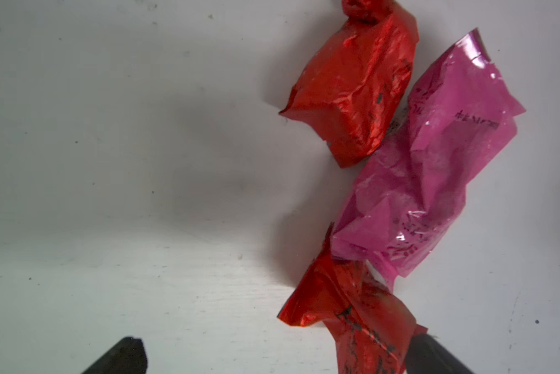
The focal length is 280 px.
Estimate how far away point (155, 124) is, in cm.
14.5
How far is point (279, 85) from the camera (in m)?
0.154
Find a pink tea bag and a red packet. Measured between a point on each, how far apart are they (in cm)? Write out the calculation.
Pink tea bag: pixel (405, 201), depth ≈ 13.5 cm
Red packet: pixel (372, 326), depth ≈ 13.1 cm
Gap in the image plane ≈ 5.7 cm
Depth gap = 13.5 - 13.1 = 0.4 cm
Distance = √(gap in the image plane² + depth gap²) = √(5.7² + 0.4²) = 5.7 cm
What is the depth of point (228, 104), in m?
0.150
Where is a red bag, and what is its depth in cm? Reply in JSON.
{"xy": [350, 87], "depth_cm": 13.0}
